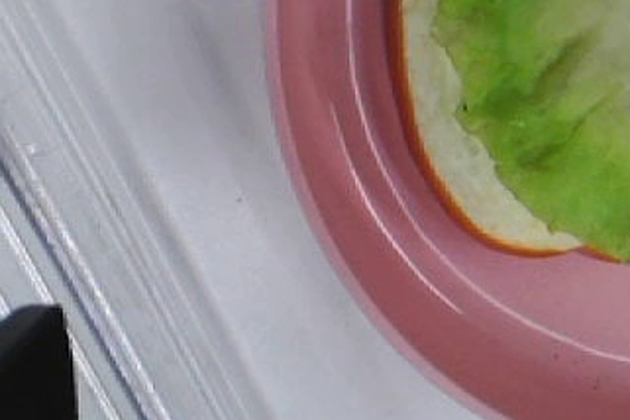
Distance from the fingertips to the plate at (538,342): 5 inches.
